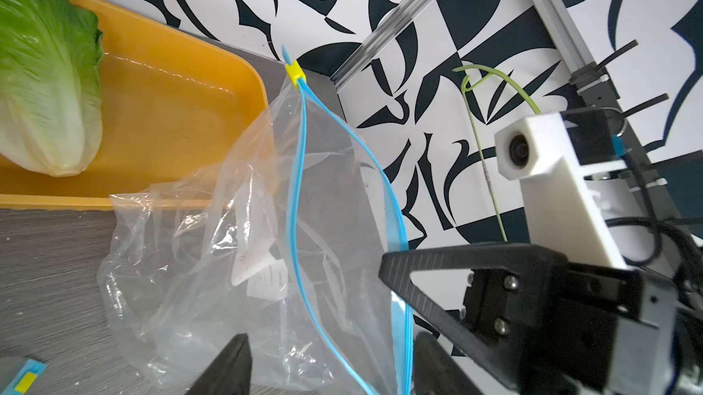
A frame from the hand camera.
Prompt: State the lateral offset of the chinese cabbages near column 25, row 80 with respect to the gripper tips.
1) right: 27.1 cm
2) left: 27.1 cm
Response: 2) left: 27.1 cm

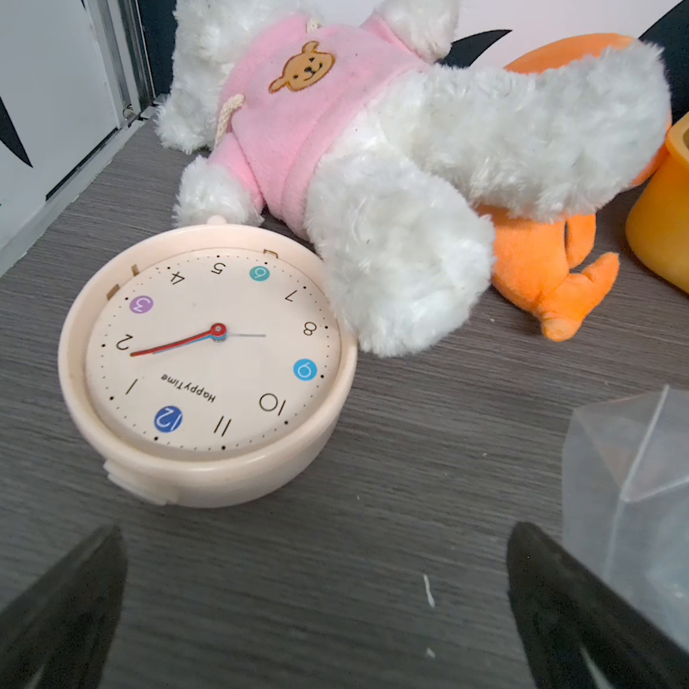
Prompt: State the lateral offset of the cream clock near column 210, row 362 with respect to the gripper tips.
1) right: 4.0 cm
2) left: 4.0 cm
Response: 2) left: 4.0 cm

